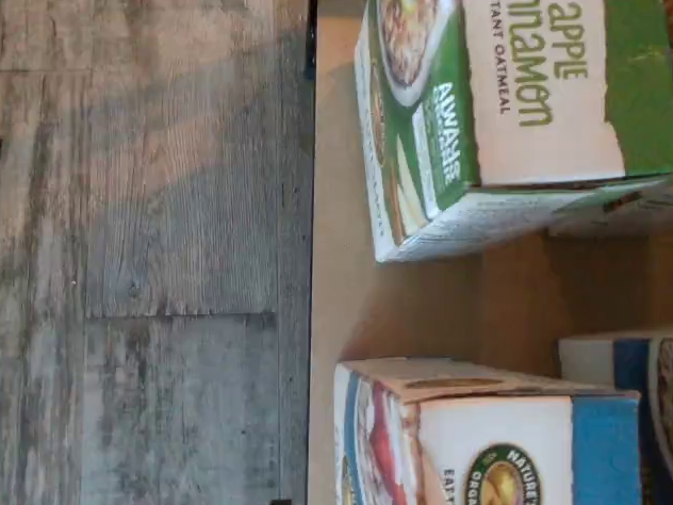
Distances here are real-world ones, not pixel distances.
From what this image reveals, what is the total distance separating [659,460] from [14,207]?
1.388 ft

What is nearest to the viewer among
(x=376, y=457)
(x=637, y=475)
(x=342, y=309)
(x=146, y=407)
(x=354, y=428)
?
(x=637, y=475)

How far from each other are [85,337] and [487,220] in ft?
1.061

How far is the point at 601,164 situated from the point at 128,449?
1.209ft

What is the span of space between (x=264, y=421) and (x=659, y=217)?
10.90 inches

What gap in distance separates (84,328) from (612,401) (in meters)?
0.368

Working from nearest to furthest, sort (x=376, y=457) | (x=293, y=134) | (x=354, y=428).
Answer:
(x=376, y=457) → (x=354, y=428) → (x=293, y=134)

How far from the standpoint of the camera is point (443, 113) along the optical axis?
18.9 cm

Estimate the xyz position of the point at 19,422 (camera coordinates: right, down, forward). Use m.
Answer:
(-0.213, 0.114, 0.436)

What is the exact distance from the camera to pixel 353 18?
394mm

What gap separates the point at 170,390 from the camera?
1.447 feet

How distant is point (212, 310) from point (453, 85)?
306 millimetres

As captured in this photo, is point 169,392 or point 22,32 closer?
point 169,392

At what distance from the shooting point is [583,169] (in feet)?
0.588

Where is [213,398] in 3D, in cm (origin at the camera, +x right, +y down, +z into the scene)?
(-8.4, 10.1, 44.1)

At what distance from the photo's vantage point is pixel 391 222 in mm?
300

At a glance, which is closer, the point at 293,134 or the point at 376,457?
the point at 376,457

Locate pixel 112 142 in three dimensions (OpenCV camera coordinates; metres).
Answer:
(-0.160, -0.078, 0.463)

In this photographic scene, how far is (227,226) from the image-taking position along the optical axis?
45.7cm

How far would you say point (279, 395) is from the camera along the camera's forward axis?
1.453 feet

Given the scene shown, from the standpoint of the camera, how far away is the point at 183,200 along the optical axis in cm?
45.9

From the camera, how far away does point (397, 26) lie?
241 mm

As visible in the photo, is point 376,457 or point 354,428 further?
point 354,428
